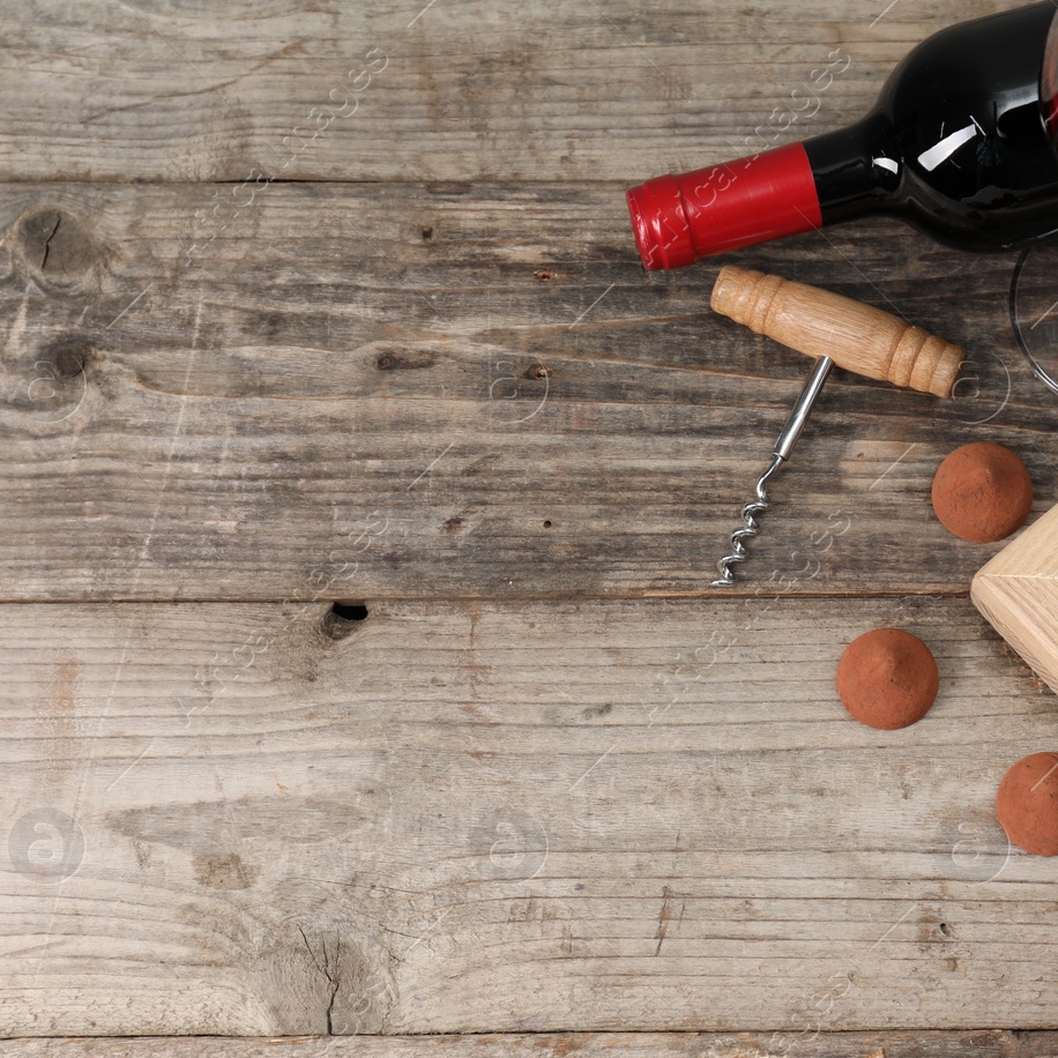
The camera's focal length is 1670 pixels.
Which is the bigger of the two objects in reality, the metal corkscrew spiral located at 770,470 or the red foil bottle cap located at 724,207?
the metal corkscrew spiral
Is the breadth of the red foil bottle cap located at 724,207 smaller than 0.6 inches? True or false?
false
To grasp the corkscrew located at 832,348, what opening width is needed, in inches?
3.5 inches
